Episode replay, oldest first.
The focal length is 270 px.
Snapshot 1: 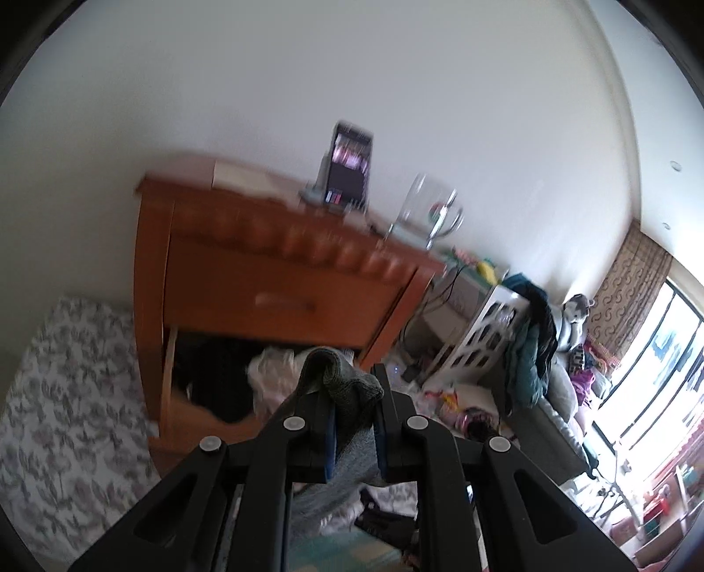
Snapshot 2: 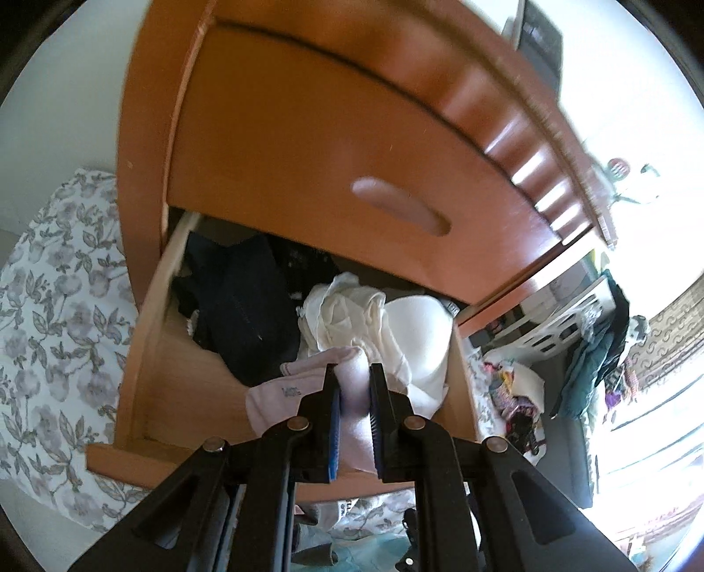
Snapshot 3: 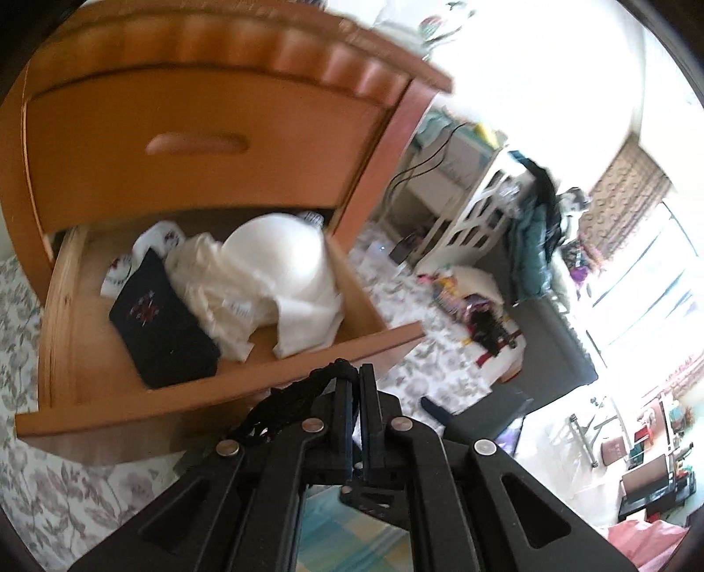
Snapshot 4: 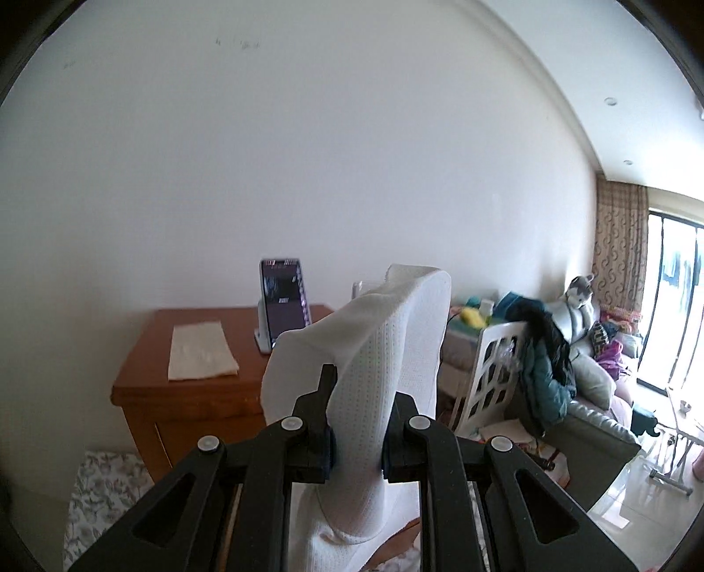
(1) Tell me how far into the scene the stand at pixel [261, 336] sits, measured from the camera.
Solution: 396 millimeters
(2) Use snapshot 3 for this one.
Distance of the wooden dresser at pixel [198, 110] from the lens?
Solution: 155 millimeters
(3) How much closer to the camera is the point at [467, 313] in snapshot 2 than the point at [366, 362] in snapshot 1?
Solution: 193 millimeters
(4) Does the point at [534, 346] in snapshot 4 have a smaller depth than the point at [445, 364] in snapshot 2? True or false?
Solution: false
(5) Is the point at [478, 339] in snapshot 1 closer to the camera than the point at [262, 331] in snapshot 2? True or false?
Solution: false
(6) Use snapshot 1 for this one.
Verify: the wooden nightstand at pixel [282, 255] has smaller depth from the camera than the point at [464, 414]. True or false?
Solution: true
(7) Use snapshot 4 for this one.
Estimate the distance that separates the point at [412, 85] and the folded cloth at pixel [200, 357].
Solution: 1066 millimeters
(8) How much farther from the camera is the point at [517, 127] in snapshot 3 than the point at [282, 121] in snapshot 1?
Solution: 296 millimeters
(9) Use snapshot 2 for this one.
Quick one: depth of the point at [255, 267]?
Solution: 248 millimeters
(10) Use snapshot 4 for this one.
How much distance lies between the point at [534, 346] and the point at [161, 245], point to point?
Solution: 1261 millimeters
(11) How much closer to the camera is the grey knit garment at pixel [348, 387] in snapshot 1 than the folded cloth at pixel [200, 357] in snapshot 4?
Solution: 248 millimeters
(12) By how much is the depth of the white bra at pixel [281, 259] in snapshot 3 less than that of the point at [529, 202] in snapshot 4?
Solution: 947 millimeters
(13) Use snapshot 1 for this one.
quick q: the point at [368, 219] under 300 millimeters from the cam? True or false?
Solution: false
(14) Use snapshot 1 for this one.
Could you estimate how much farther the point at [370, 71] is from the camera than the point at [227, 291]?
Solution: 171 millimeters
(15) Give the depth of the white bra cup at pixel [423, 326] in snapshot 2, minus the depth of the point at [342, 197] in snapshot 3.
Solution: -47 millimeters
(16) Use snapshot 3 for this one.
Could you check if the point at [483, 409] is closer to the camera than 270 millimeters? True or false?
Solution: true
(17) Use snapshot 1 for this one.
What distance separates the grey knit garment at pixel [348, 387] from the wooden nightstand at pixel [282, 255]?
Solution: 284 millimeters
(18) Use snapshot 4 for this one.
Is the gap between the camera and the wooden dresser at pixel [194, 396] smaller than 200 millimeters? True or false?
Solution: false
